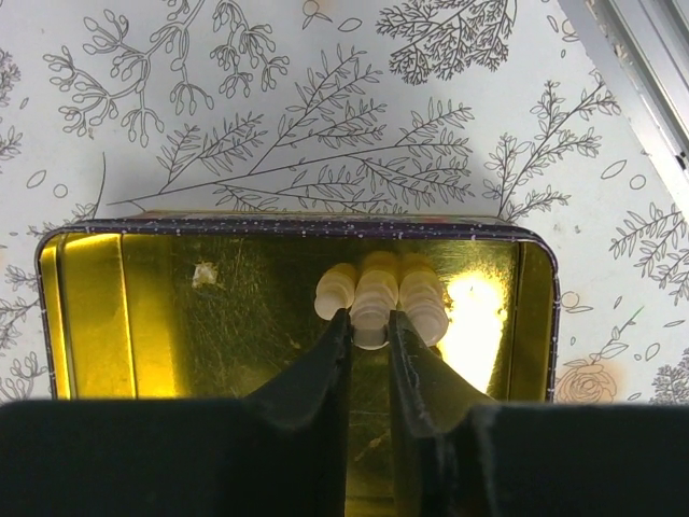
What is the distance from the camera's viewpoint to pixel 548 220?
7.38 inches

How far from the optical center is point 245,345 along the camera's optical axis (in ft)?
0.681

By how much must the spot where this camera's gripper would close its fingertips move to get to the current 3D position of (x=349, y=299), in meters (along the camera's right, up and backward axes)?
(-0.007, 0.006, -0.013)

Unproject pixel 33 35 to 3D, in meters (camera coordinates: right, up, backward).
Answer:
(-0.126, 0.091, -0.197)

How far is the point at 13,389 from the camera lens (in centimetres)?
23.0

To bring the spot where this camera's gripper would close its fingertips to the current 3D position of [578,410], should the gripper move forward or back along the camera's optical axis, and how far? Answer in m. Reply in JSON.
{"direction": "back", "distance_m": 0.117}

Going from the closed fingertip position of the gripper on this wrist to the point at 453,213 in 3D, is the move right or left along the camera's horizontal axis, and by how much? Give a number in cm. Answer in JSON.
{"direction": "right", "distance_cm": 3.6}

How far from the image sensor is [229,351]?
0.685 feet

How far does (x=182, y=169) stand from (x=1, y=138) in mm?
79

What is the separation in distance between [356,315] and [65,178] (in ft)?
0.487

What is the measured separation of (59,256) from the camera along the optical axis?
15.9cm

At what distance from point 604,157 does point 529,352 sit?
8.4 centimetres

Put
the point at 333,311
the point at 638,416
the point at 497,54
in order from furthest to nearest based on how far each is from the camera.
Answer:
the point at 497,54
the point at 333,311
the point at 638,416

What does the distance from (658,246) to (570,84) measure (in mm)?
76

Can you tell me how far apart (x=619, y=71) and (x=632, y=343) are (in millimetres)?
115

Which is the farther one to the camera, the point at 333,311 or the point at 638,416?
the point at 333,311

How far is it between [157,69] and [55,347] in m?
0.114

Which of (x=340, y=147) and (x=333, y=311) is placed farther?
(x=340, y=147)

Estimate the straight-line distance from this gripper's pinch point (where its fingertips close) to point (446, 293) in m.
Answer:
0.055

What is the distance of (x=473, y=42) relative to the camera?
179 millimetres

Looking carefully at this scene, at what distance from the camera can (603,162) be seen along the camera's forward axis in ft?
0.594

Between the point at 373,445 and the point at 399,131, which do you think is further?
the point at 373,445

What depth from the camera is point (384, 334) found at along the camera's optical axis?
0.141m

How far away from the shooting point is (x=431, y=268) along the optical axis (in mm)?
185

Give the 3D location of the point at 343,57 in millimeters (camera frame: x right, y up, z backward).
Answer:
(0, 79, -185)

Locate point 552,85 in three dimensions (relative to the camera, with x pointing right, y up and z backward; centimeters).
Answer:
(8.2, 6.8, -17.8)

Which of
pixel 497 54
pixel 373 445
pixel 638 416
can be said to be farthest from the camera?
pixel 373 445
